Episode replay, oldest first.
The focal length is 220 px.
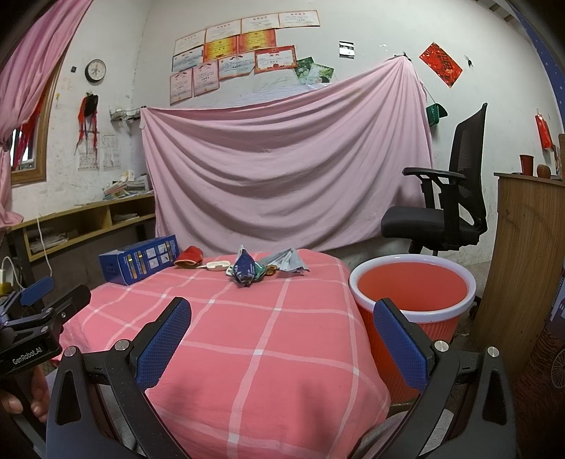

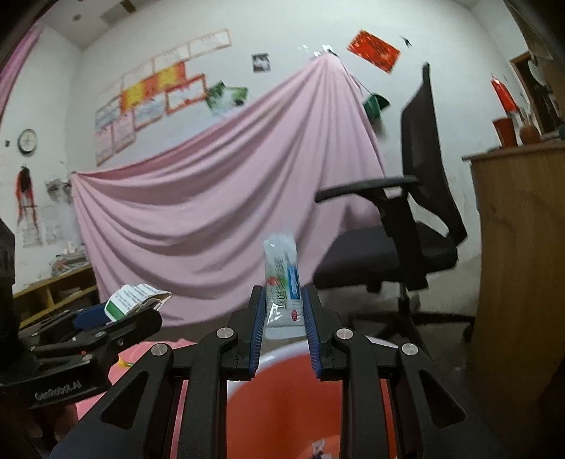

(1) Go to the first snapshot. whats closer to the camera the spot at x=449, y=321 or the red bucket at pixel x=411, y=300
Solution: the spot at x=449, y=321
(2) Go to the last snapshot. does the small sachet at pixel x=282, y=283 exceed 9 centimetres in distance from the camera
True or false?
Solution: true
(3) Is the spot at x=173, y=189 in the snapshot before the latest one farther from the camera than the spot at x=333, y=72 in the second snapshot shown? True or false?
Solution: true
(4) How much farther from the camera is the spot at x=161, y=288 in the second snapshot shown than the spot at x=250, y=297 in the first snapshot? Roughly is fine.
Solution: 73 centimetres
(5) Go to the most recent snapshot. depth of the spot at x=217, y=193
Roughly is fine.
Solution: approximately 104 centimetres
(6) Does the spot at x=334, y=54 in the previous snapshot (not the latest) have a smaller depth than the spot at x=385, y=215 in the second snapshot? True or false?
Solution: false
